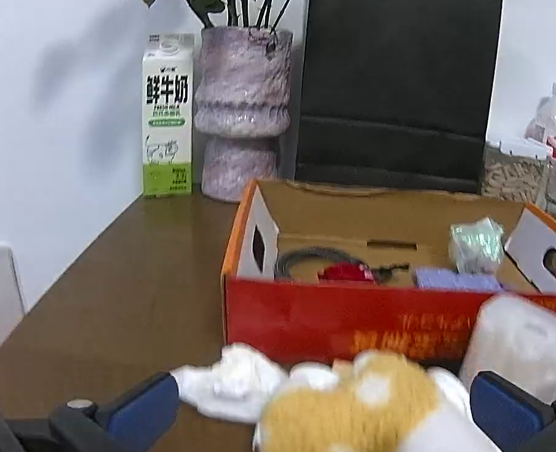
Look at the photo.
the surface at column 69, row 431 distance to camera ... 8.0cm
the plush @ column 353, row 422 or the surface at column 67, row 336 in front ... The plush @ column 353, row 422
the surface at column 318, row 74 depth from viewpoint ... 57.5cm
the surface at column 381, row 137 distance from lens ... 59.6cm
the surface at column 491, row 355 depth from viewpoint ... 23.4cm
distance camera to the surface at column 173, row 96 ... 61.5cm
